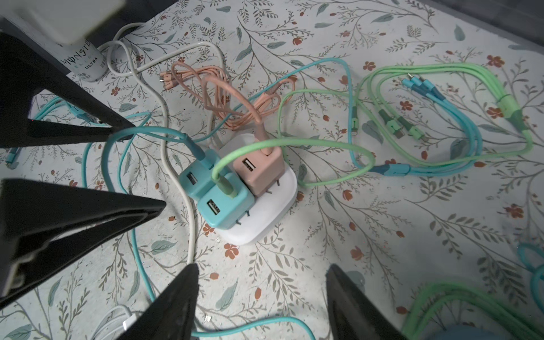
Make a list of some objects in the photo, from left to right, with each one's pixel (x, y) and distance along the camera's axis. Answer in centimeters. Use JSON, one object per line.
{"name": "white cable", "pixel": [171, 172], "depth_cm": 25.1}
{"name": "teal usb charger", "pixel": [195, 179], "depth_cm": 16.5}
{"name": "teal usb charger", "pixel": [220, 210], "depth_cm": 14.9}
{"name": "white power strip", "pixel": [268, 209], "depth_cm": 18.9}
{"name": "blue cable", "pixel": [472, 133], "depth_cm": 19.9}

